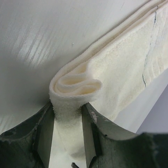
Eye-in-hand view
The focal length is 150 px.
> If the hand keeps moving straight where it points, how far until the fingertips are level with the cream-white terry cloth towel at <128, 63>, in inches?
about 3.1 inches
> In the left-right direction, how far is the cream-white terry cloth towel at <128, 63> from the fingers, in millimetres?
right: 87 millimetres
